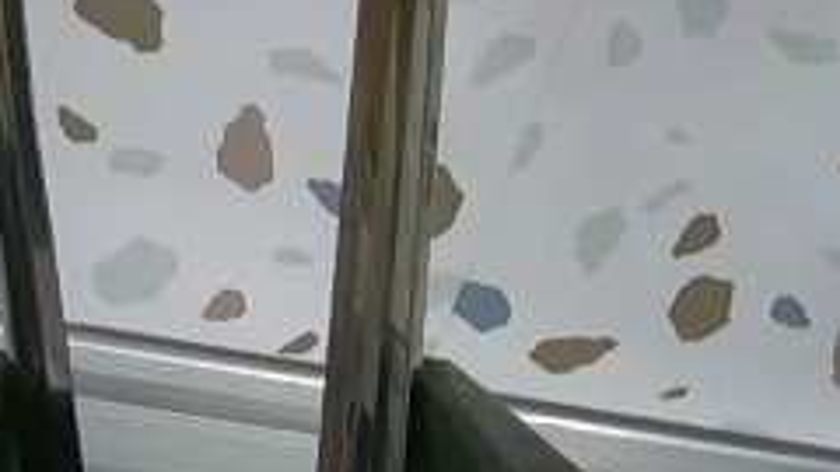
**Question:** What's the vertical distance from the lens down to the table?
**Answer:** The camera is at 24.2 cm.

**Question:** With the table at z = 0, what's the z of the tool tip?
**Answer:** The tips are 13.1 cm up.

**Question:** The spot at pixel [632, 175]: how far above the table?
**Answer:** Its height is 0.0 cm.

